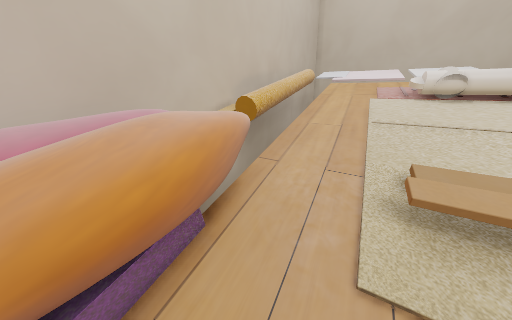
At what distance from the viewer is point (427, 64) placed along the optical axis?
1.98m

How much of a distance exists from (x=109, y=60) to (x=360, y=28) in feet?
8.50

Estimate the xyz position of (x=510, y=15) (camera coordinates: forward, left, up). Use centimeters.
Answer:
(158.9, -224.3, 127.4)

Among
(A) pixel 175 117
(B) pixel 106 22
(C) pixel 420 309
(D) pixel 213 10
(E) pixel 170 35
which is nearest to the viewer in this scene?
(C) pixel 420 309

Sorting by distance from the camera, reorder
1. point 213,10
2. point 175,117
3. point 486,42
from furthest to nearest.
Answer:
point 486,42
point 213,10
point 175,117

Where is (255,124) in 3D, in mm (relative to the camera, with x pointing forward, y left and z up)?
(1310, 4, 258)

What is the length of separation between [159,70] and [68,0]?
243mm

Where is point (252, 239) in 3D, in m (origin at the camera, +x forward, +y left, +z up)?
(0.317, 0.006, -0.140)

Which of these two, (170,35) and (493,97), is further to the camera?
(493,97)

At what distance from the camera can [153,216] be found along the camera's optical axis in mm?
217

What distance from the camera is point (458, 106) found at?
0.75 meters

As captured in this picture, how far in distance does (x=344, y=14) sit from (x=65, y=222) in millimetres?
2875

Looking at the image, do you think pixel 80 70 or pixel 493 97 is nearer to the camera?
pixel 80 70

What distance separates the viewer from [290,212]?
1.185ft

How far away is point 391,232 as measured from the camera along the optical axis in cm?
29.4

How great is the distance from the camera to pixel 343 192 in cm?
39.6

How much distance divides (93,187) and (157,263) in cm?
14.6

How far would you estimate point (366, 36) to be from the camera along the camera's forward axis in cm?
210.2

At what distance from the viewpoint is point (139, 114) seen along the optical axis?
0.38 m

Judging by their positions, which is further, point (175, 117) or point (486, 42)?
point (486, 42)

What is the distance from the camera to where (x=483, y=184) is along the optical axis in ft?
1.04

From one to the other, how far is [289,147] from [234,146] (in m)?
0.28

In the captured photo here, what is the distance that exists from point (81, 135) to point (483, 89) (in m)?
1.35
